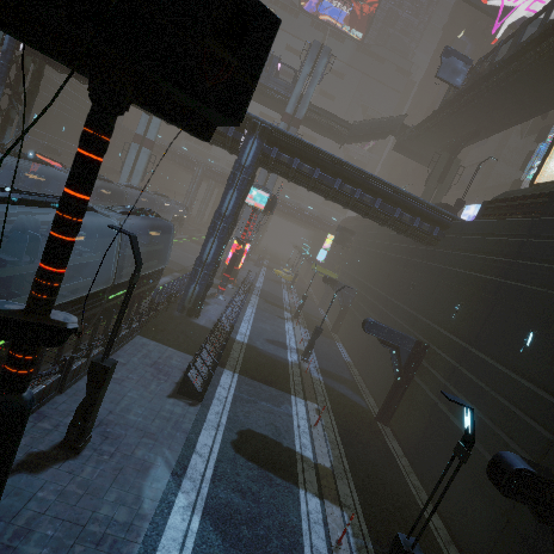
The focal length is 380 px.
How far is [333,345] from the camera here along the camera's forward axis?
1276 inches

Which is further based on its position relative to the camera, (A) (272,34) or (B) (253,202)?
(B) (253,202)

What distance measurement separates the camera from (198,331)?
2204 centimetres

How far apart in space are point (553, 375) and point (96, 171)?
13.4 m

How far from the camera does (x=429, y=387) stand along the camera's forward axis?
17.4m

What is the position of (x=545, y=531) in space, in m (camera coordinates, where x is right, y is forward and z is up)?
(7.07, 9.09, -6.72)

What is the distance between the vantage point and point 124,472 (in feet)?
31.6

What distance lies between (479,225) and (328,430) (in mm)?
13030

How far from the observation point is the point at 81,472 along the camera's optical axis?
913cm

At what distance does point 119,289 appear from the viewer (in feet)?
59.3

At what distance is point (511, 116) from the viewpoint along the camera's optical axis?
31.2 meters

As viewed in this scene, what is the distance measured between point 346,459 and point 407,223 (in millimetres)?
14551

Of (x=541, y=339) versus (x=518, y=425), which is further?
(x=541, y=339)

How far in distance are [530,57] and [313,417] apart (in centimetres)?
2615

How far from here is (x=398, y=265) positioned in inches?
1137

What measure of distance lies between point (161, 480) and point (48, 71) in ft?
170

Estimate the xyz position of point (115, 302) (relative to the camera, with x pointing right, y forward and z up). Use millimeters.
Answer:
(-7435, 18235, -1257)

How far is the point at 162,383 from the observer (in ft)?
48.1

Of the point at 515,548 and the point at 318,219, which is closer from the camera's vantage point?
the point at 515,548

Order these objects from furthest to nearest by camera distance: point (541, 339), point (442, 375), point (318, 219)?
point (318, 219) → point (442, 375) → point (541, 339)

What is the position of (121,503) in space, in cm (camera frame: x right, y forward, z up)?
(-357, 866, -522)

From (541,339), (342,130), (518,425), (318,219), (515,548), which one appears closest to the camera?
(515,548)

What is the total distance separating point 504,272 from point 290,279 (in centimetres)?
4186
